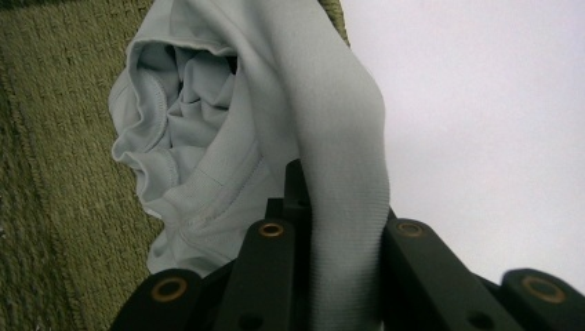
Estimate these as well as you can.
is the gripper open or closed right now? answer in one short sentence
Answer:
it looks mostly closed, with grey cloth between the fingers.
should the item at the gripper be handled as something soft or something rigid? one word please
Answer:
soft
Where along the depth axis is pixel <410, 170>, counting from the camera? Answer in cm.
Answer:
29.0 cm.
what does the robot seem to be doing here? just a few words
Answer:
handling a piece of clothing
Depth-wise, which is further back, pixel <20, 305> or the spot seen at <55, 171>?
Answer:
The spot seen at <55, 171>.
